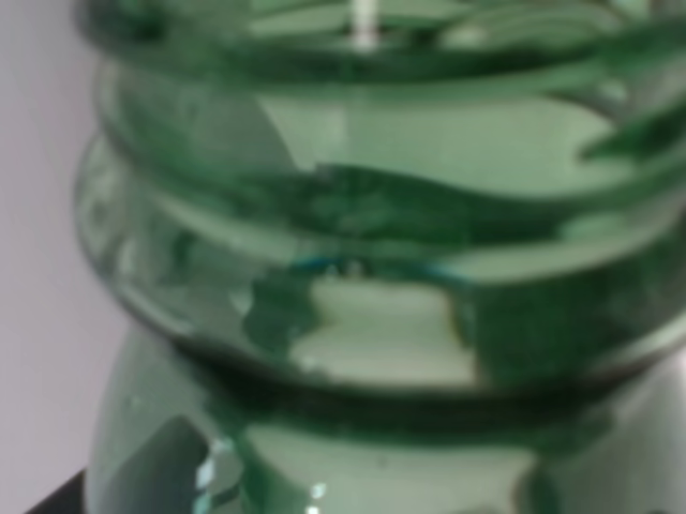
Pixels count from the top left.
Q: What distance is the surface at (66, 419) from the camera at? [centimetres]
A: approximately 26.4 centimetres
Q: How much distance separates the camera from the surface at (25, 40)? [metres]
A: approximately 0.261 metres
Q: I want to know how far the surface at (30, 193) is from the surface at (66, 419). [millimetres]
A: approximately 92 millimetres
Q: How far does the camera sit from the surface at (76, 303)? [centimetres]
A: approximately 26.9 centimetres
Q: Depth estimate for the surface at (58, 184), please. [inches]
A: approximately 10.6 inches
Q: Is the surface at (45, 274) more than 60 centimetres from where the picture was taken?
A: no
